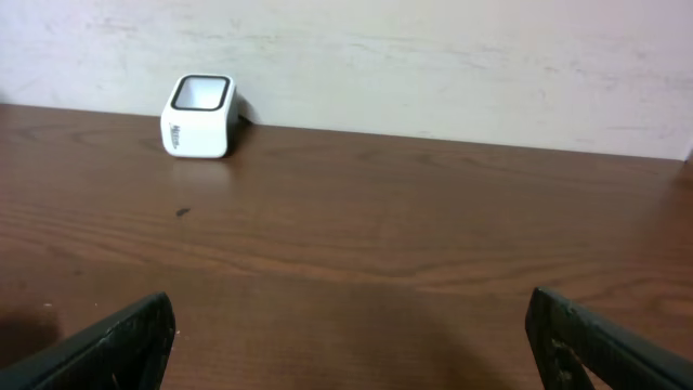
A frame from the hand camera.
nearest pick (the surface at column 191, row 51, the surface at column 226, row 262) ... the surface at column 226, row 262
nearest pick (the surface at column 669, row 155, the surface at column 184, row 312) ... the surface at column 184, row 312
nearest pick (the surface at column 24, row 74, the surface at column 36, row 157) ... the surface at column 36, row 157
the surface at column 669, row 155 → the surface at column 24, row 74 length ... 109.7 cm
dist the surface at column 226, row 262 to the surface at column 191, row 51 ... 38.8 cm
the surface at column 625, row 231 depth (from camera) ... 40.5 cm
